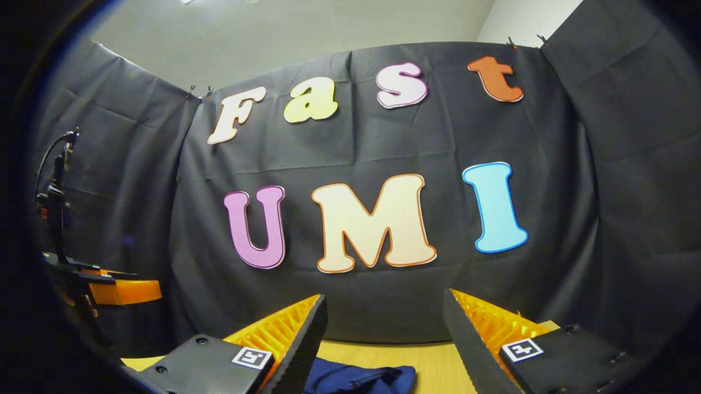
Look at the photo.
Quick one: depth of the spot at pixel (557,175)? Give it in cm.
Approximately 54.5 cm.
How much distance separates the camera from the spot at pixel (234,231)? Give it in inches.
Approximately 31.5 in.
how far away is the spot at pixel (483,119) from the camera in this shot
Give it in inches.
Approximately 26.1 in.
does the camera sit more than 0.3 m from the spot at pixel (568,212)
Yes.
